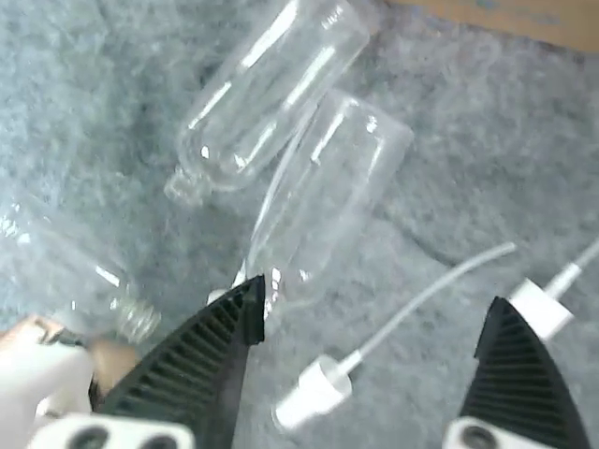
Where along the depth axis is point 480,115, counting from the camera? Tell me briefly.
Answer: Roughly 207mm.
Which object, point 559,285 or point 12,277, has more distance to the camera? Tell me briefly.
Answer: Point 12,277, by depth.
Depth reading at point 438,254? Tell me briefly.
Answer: Depth: 215mm.
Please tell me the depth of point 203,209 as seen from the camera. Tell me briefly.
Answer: Depth: 230mm.
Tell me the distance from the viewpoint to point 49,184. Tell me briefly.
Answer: Its depth is about 242mm.
